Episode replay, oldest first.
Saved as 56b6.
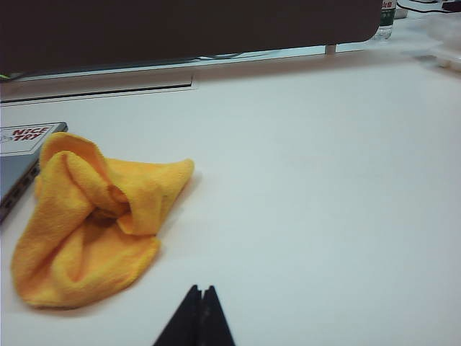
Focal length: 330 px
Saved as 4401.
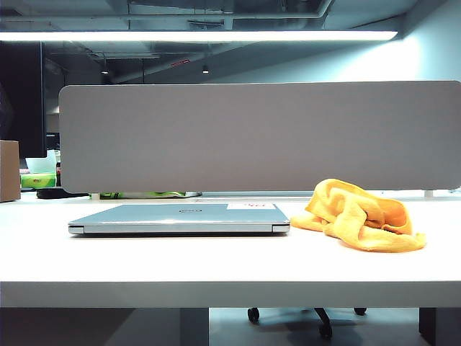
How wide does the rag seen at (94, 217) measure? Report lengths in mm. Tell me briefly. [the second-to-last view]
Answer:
104 mm or so.
